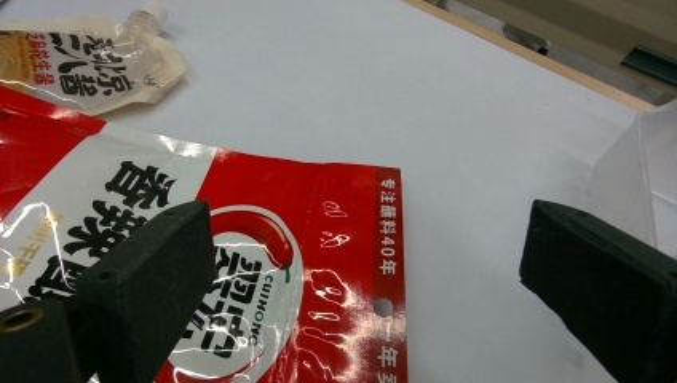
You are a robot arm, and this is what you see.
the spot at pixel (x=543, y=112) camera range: 11.5in.
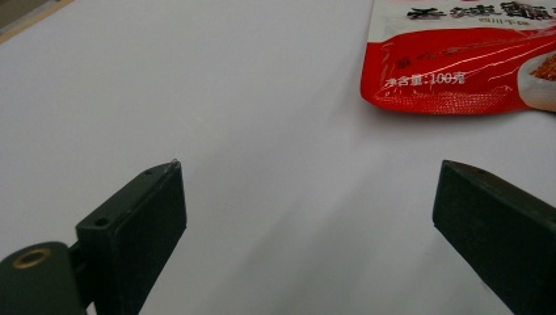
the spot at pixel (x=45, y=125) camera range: 8.7in.
